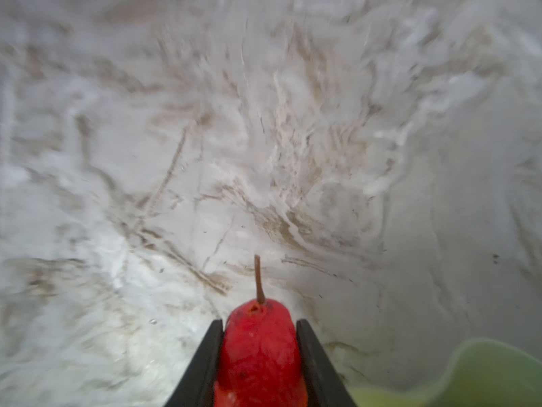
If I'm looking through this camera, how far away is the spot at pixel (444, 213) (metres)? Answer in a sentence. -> From the viewpoint of this photo, the spot at pixel (444, 213) is 0.183 metres away.
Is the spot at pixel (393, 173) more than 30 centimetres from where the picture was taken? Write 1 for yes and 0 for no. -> 0
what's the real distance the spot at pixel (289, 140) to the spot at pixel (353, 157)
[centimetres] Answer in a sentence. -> From the spot at pixel (289, 140) to the spot at pixel (353, 157) it is 5.3 centimetres.
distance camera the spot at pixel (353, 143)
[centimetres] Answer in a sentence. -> The spot at pixel (353, 143) sits 18.8 centimetres from the camera.
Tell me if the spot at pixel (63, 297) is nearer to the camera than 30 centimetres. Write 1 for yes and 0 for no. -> 1
